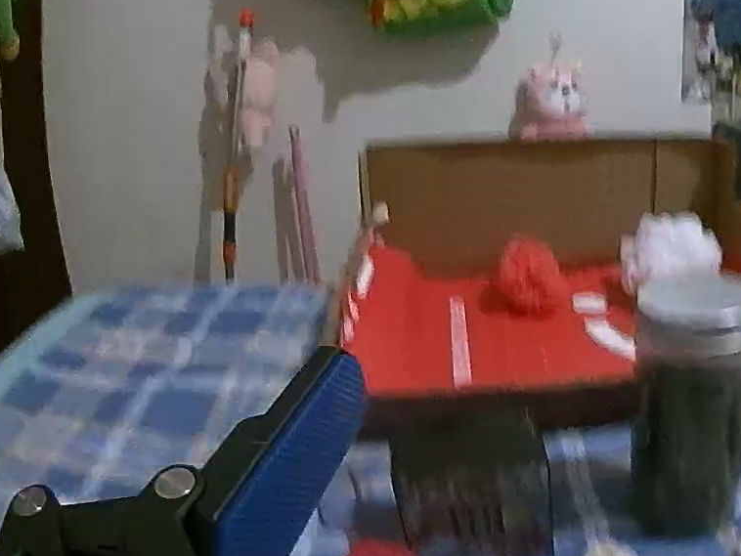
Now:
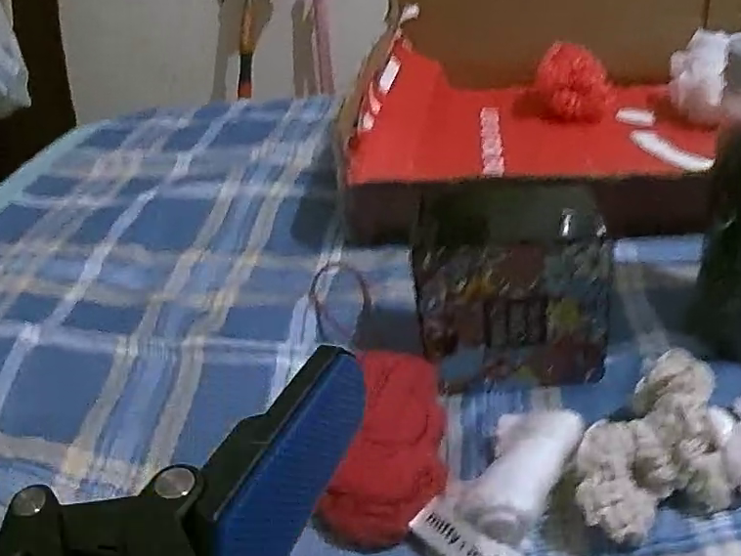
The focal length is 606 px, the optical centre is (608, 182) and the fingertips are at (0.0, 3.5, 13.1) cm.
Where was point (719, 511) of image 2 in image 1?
out of view
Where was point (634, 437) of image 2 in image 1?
out of view
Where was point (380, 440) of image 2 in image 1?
out of view
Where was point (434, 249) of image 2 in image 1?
[408, 470]
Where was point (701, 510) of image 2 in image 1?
out of view
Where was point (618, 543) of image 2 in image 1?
out of view
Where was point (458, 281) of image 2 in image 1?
[429, 492]
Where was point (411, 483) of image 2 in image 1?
out of view
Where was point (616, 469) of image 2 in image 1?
out of view
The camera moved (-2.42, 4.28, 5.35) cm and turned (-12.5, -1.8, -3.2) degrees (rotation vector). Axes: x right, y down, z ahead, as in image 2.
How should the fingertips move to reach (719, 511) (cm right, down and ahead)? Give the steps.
Same point in image 1: out of view, so can't triangulate
Depth ~ 17.4 cm
Right of the camera ~ 3.6 cm
Down from the camera ~ 10.7 cm
From the fingertips = (right, down, depth) - fingertips = (3.6, 10.7, 17.4) - (0.0, 3.5, 13.1) = (3.6, 7.2, 4.3) cm
Would closing now pinch that exact spot? no
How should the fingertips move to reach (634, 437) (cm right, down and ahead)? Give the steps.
Same point in image 1: out of view, so can't triangulate
Depth ~ 16.8 cm
Right of the camera ~ 0.8 cm
Down from the camera ~ 7.6 cm
From the fingertips = (right, down, depth) - fingertips = (0.8, 7.6, 16.8) - (0.0, 3.5, 13.1) = (0.8, 4.1, 3.7) cm
Would closing now pinch that exact spot? no
